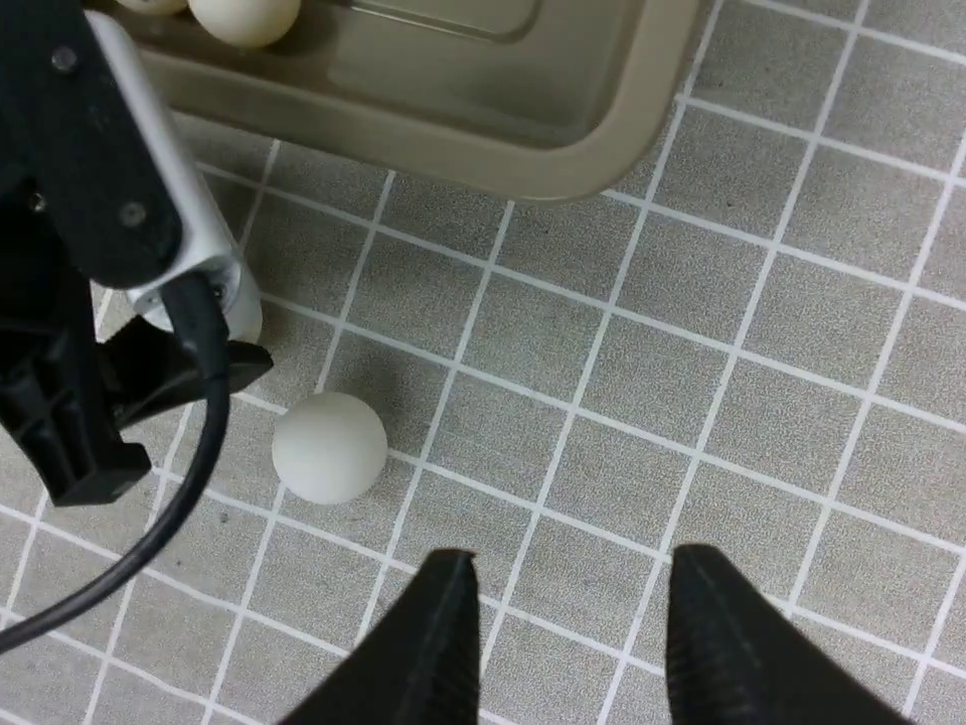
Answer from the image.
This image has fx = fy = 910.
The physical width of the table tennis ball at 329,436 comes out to 4.0 centimetres.
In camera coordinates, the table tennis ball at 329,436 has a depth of 32.8 centimetres.
